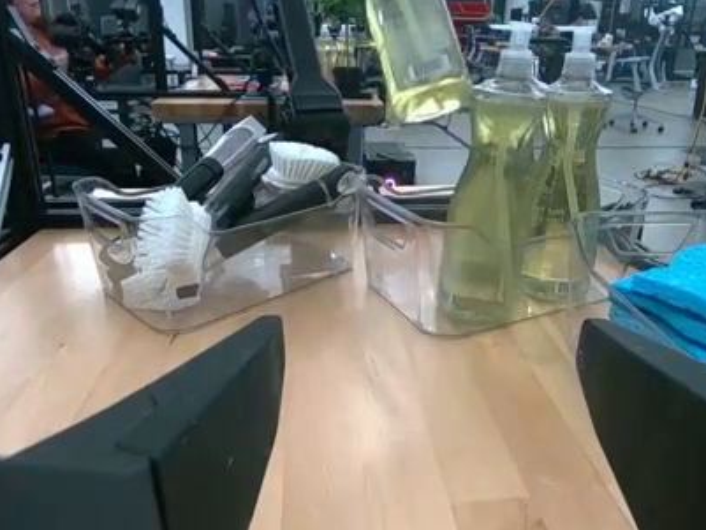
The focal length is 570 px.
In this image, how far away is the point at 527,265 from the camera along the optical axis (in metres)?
0.523

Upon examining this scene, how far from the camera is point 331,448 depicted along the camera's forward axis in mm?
373

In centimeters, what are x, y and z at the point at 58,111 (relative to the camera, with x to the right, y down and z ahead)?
(-39.1, -20.4, 77.2)

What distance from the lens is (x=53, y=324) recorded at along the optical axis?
52.5 cm

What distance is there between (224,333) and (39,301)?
20.0 cm

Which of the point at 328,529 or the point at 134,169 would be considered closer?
the point at 328,529

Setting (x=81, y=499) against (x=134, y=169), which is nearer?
(x=81, y=499)

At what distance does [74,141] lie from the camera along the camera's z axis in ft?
2.628

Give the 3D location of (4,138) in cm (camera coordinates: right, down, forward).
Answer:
(-42.1, -15.4, 70.3)

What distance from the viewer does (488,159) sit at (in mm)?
466

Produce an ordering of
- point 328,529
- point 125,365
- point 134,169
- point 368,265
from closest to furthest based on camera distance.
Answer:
point 328,529, point 125,365, point 368,265, point 134,169

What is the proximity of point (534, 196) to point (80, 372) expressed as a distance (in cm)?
40.8

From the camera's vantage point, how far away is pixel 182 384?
76 millimetres

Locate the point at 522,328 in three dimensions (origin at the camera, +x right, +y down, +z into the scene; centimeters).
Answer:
(15.6, 5.8, 52.1)

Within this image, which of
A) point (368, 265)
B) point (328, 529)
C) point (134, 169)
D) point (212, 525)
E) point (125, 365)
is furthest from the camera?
point (134, 169)

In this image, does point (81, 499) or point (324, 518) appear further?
point (324, 518)

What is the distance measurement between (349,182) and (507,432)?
0.299 metres

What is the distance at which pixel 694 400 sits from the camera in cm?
7.2

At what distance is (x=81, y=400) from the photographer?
42.0 centimetres

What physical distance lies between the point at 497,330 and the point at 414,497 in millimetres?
223

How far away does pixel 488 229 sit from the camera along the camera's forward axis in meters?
0.481

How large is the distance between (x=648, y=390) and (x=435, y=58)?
0.425 m

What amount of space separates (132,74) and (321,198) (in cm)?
192.7
